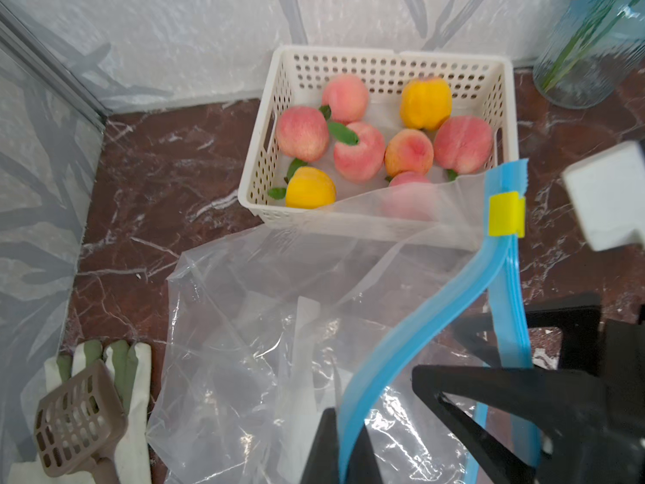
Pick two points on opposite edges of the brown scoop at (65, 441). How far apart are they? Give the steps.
Physical size ≈ 9.4 cm
Opposite edges: (36, 443), (120, 438)
Size in pixels = sqrt((120 - 36)^2 + (443 - 438)^2) = 84 px
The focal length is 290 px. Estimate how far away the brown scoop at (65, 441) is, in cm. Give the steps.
Depth = focal length * physical size / size in pixels = 290 * 9.4 / 84 = 32.5 cm
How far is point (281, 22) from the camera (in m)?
0.450
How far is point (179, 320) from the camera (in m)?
0.398
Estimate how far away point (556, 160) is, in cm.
44.9
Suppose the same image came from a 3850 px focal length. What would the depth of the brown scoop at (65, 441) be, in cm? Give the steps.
Depth = focal length * physical size / size in pixels = 3850 * 9.4 / 84 = 430.8 cm
